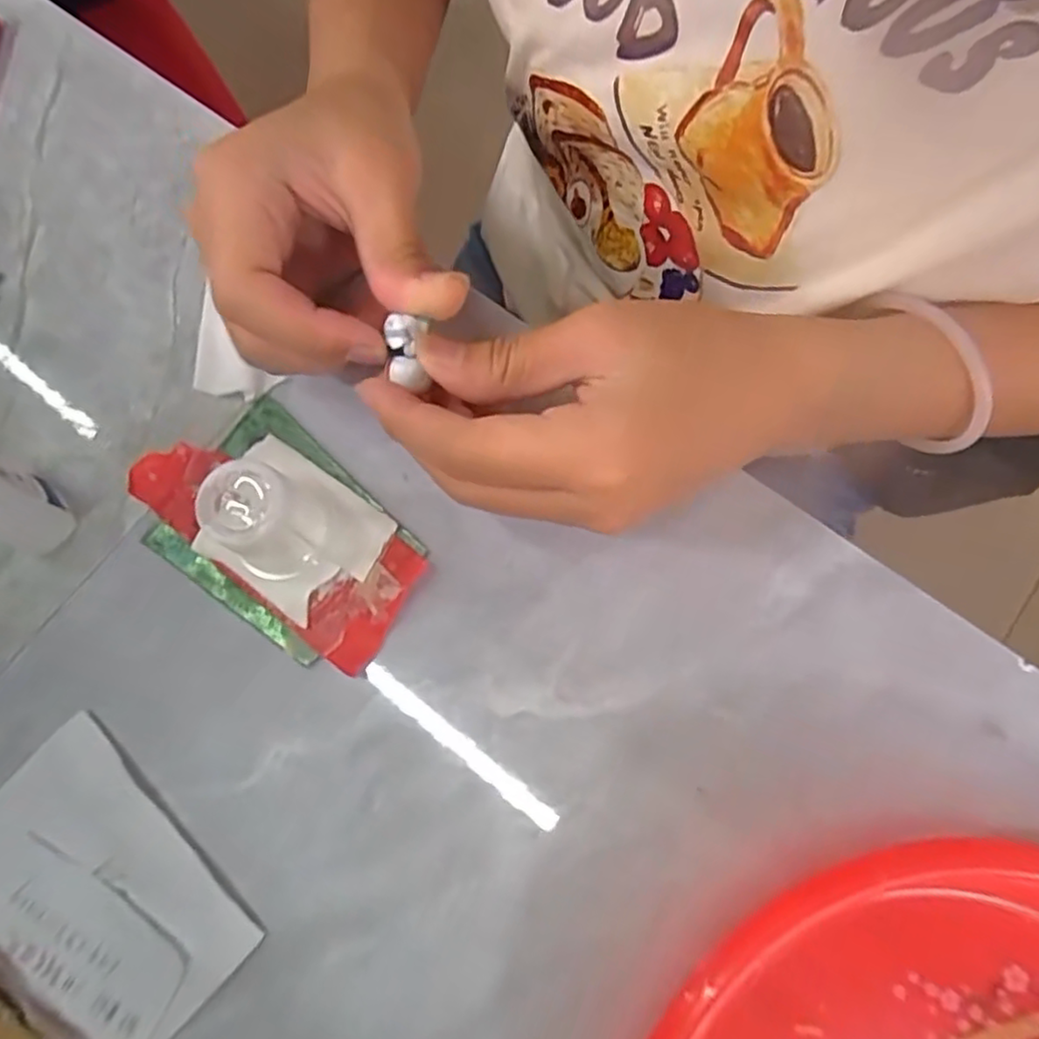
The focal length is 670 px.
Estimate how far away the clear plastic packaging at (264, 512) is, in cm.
21.6
